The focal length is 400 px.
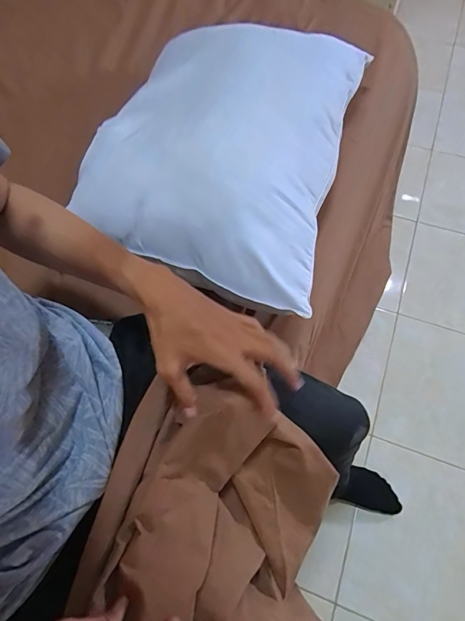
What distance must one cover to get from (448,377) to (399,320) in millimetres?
215

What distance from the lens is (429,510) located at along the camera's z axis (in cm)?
99.0

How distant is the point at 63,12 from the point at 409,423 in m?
1.515

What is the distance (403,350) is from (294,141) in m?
0.818

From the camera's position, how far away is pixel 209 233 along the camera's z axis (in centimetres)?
58.1

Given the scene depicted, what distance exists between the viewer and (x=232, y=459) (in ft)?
1.571

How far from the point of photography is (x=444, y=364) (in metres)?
1.178

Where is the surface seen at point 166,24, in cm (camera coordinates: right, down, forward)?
(-18.7, -81.3, 112.7)

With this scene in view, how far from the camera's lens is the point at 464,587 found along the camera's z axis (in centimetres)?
91.1

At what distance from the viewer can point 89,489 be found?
1.444 feet

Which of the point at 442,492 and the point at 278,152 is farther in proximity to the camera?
the point at 442,492

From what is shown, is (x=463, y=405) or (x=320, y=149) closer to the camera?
(x=320, y=149)

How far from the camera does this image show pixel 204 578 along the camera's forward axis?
0.439 m

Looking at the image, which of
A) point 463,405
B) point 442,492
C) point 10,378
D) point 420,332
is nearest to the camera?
point 10,378

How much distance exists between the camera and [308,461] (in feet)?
1.725

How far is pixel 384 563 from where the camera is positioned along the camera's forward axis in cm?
93.4

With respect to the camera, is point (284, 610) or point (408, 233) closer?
point (284, 610)

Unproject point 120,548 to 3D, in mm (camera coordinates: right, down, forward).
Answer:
(-117, 248, 414)

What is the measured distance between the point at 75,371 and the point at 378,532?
33.89 inches

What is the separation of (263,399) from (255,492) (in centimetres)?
16.2

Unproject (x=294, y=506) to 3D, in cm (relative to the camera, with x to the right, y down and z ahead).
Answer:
(8.9, 28.3, 57.2)

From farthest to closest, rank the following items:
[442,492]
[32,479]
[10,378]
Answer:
[442,492] → [32,479] → [10,378]

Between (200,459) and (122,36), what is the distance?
1.185 meters
